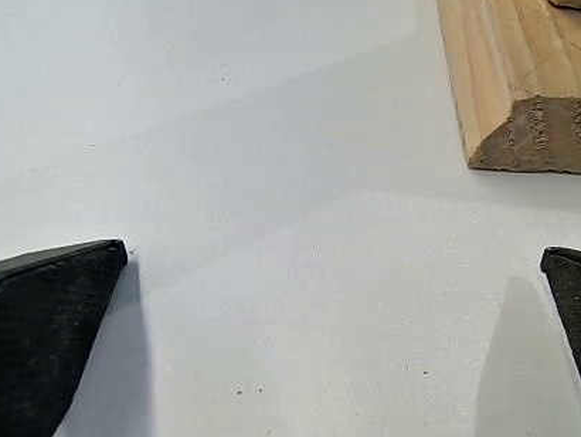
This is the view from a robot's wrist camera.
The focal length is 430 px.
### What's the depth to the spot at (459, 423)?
8.5 cm

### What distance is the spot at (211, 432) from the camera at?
8.7 cm

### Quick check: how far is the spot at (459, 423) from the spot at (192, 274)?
6.7 cm

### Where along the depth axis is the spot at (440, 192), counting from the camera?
11.2 cm

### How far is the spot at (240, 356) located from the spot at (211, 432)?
1.5 cm

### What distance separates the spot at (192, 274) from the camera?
10.3 cm

